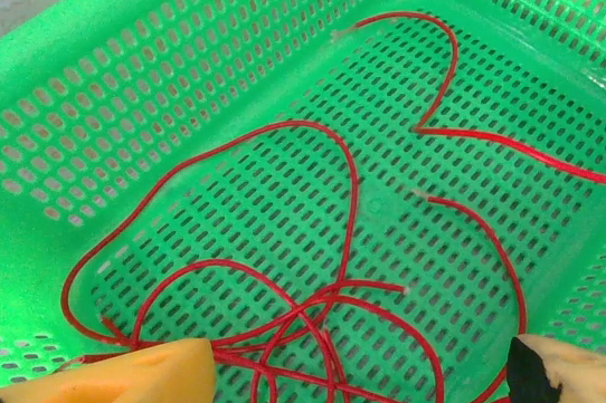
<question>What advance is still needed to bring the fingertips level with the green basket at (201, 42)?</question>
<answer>Roughly 16.5 centimetres</answer>
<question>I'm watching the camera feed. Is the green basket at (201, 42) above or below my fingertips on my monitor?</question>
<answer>Above</answer>
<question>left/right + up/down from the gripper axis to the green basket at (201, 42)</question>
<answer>Left 7.9 centimetres, then up 4.6 centimetres</answer>
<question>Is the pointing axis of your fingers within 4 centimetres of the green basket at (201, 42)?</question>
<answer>No</answer>
